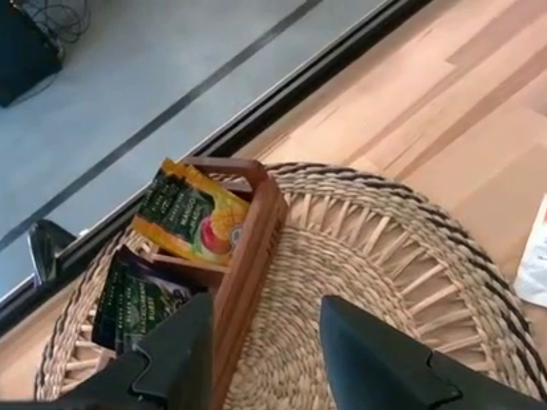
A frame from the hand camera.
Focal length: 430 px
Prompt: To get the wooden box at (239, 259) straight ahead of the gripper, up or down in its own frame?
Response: down

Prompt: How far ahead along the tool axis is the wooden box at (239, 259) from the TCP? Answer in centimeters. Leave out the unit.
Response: 17.9

